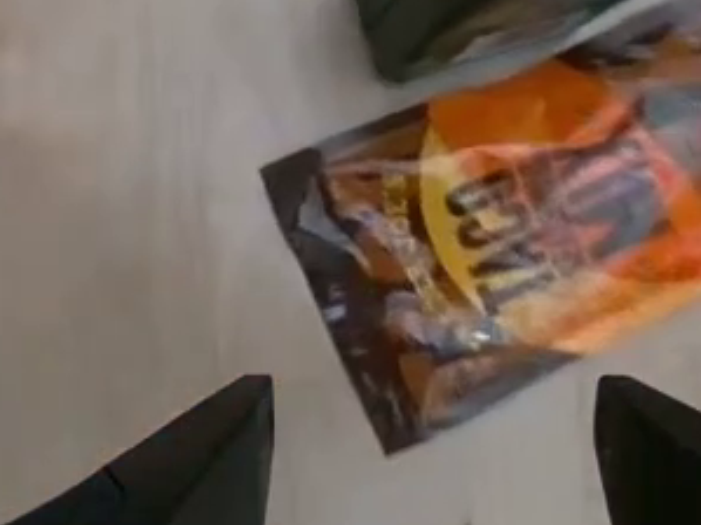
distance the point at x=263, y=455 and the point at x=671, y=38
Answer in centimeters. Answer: Close to 17 cm.
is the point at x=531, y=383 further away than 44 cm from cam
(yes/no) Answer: no
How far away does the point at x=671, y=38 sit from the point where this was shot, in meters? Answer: Close to 0.20 m.
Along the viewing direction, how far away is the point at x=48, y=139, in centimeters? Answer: Looks like 17 cm.
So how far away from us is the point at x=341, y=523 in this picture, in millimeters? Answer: Somewhere near 189 mm.
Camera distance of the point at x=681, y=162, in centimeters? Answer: I'd say 19 cm.
